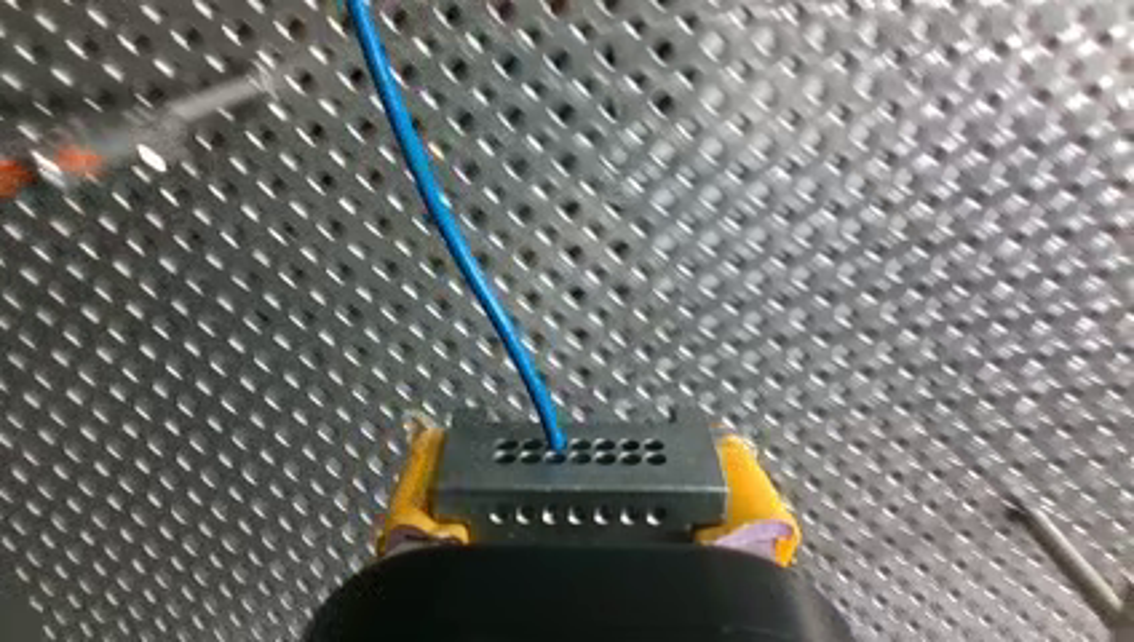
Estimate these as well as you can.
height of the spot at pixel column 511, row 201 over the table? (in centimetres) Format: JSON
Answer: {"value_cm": 0.0}
